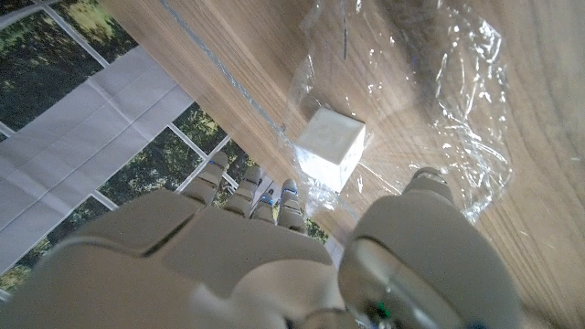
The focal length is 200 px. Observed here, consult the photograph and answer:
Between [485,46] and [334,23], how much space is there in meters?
0.092

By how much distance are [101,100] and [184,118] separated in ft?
0.510

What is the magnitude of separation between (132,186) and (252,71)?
0.394 m

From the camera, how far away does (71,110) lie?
1.346 ft

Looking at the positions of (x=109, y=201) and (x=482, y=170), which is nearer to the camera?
(x=482, y=170)

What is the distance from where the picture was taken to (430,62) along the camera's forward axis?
0.418ft

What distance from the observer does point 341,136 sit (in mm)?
200

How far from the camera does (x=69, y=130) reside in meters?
0.409

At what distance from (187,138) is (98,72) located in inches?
7.95

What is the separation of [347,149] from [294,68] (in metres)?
0.093

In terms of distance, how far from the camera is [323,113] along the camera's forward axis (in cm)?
21.6

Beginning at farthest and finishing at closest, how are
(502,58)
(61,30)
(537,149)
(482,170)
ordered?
1. (61,30)
2. (482,170)
3. (537,149)
4. (502,58)

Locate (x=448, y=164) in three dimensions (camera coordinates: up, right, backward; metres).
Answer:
(0.006, 0.132, -0.176)

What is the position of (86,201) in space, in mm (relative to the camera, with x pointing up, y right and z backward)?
(-57, -429, -415)

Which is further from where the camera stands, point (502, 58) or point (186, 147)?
point (186, 147)

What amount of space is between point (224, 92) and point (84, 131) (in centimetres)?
32.0

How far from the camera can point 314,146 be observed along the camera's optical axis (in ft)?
0.655

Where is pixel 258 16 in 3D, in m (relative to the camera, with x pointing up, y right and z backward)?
(0.131, -0.035, -0.187)

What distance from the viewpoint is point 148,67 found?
0.467 metres

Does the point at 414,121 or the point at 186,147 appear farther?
the point at 186,147

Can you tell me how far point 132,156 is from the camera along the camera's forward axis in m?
0.454

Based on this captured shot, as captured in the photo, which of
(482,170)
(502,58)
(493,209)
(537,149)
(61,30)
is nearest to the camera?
(502,58)

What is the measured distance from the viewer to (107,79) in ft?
1.420
